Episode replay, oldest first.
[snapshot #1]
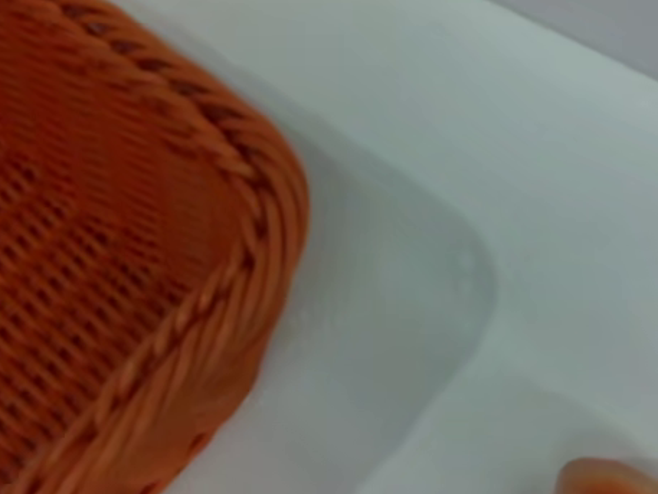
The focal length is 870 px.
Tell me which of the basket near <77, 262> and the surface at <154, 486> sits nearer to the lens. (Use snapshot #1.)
the surface at <154, 486>
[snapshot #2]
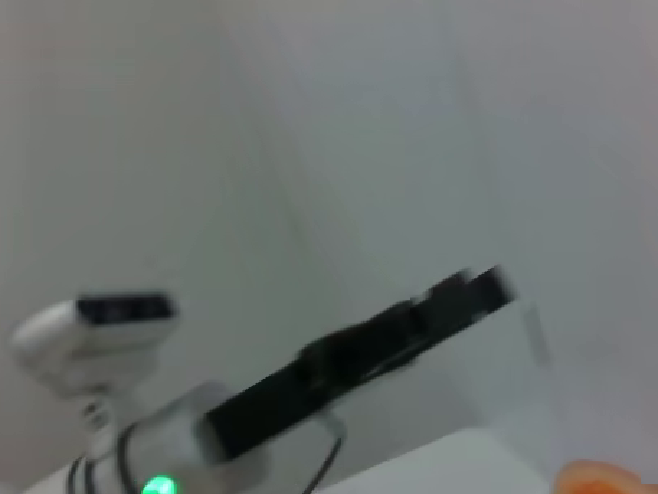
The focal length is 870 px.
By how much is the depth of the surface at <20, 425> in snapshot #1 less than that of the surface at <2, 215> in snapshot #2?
76.9 centimeters
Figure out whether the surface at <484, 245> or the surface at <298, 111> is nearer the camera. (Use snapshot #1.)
the surface at <484, 245>
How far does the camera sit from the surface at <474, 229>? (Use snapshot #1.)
27.7 centimeters
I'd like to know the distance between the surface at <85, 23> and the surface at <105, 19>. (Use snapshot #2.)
2.3 centimeters
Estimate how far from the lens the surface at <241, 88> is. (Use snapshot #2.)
108.5 centimeters
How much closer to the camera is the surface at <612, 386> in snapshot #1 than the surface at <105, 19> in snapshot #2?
78.2 centimeters
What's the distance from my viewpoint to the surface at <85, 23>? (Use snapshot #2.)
102.0 centimeters
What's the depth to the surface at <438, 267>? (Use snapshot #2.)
77.0 centimeters
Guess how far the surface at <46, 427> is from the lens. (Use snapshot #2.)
111.4 centimeters
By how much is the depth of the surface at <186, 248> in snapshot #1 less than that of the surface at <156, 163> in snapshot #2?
81.0 centimeters
